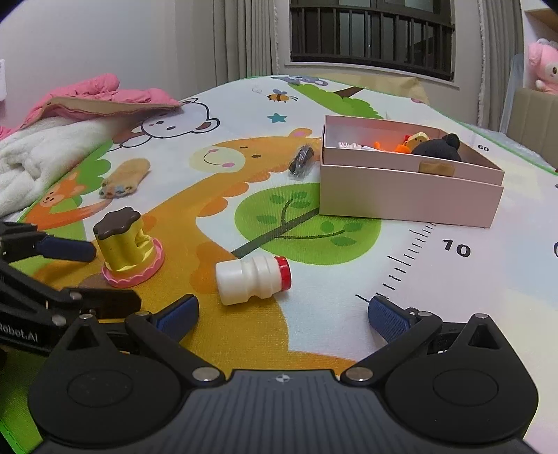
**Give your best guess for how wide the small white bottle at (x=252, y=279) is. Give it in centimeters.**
2.4 cm.

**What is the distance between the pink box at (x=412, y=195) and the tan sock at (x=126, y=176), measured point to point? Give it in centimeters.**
36.8 cm.

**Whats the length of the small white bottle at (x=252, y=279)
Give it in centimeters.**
4.4 cm.

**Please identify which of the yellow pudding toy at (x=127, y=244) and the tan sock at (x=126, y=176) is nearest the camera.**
The yellow pudding toy.

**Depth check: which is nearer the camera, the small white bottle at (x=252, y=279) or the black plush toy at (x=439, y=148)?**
The small white bottle.

